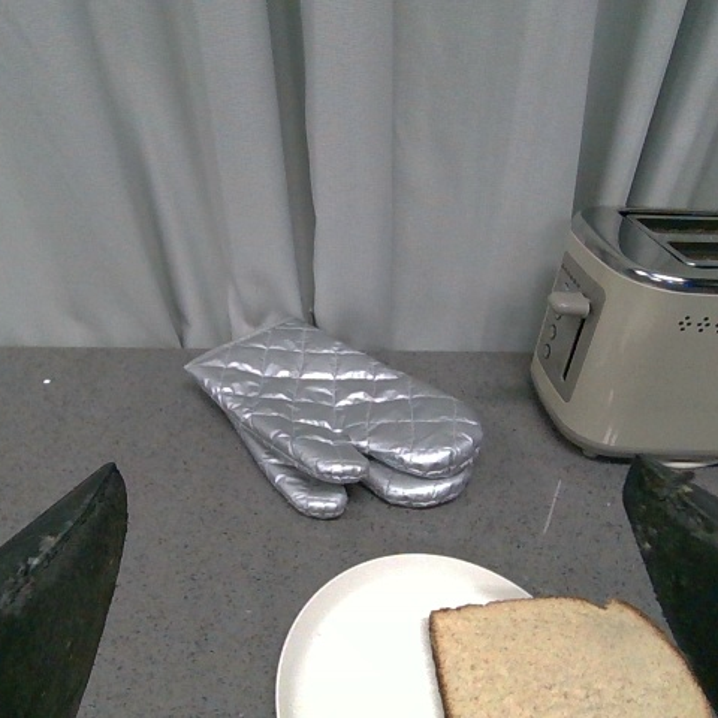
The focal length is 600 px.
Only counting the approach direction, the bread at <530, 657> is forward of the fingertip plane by 14 centimetres.
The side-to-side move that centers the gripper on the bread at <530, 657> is 12 centimetres right.
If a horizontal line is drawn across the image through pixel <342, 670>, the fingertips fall above it.
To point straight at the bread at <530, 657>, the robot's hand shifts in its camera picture down.
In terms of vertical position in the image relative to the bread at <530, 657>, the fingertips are further up.
